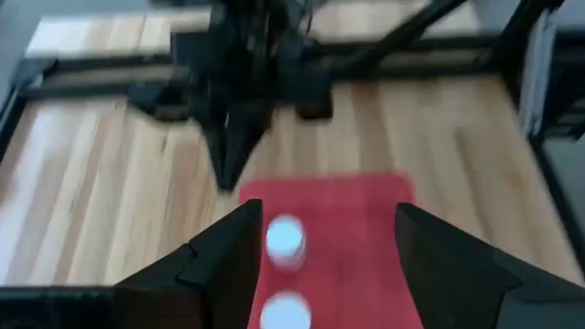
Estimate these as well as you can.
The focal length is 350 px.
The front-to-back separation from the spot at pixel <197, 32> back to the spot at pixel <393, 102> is 23.6 cm.
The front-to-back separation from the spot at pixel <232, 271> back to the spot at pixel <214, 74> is 19.6 cm.
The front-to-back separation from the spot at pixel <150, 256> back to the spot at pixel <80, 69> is 13.3 cm.
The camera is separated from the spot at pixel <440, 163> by 44.6 cm.
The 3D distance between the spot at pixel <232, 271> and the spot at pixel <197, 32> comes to 22.8 cm.
